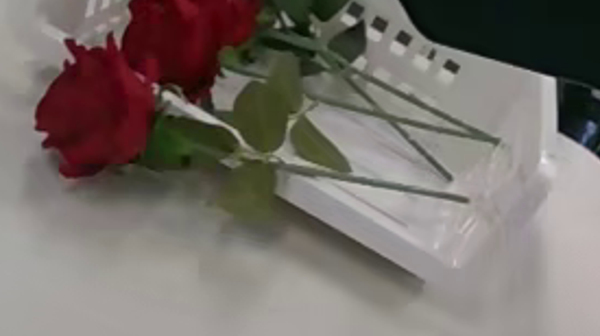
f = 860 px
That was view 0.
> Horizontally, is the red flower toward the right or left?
left
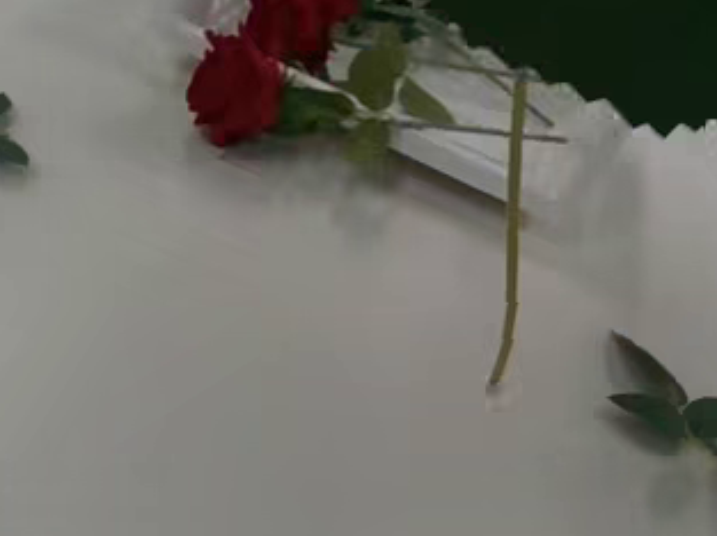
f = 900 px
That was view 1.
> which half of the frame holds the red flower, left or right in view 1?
left
